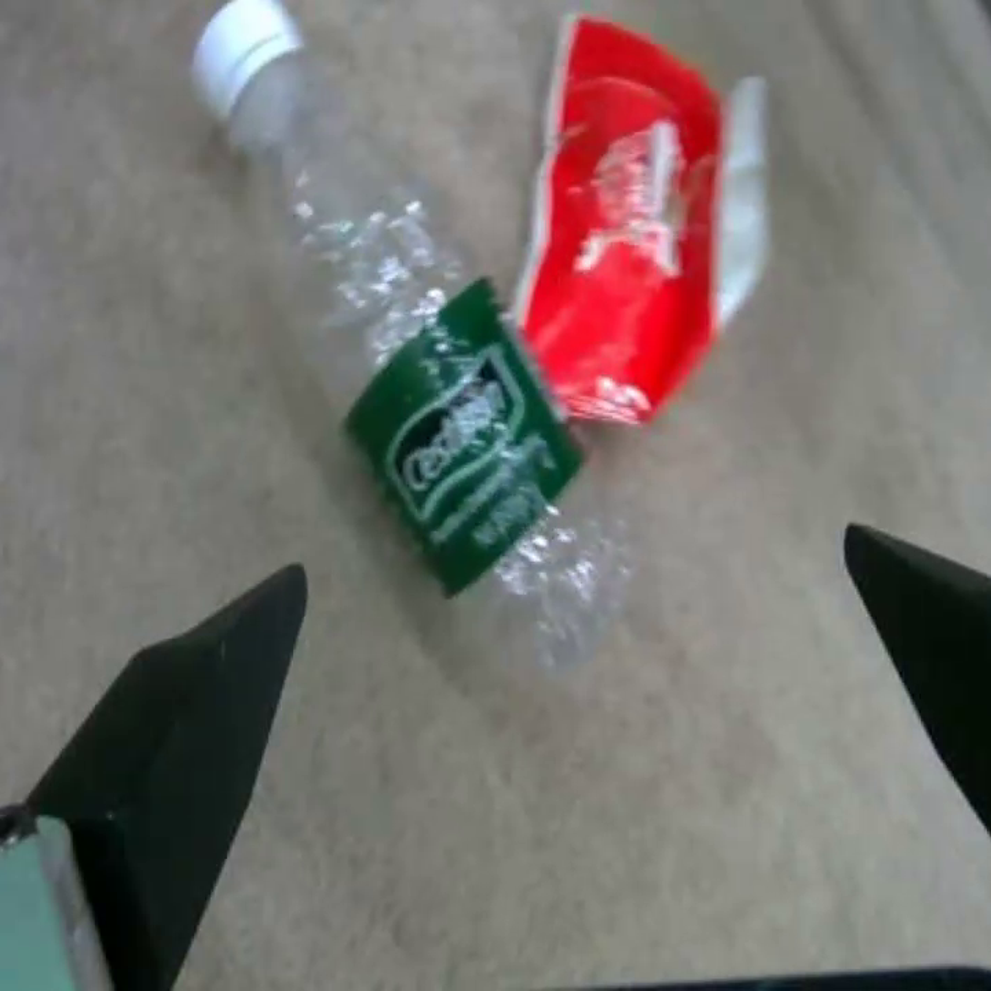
[INFO] the red snack packet real width: 9.3 cm
[INFO] camera depth of the small bottle: 19.4 cm
[INFO] distance from camera to the red snack packet: 27.0 cm
